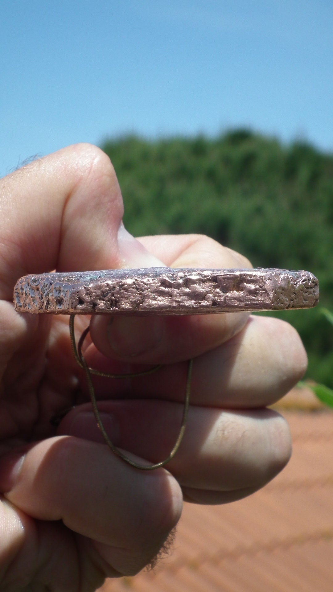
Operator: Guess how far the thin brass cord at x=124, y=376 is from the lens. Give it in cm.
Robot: I'd estimate 20.4 cm.
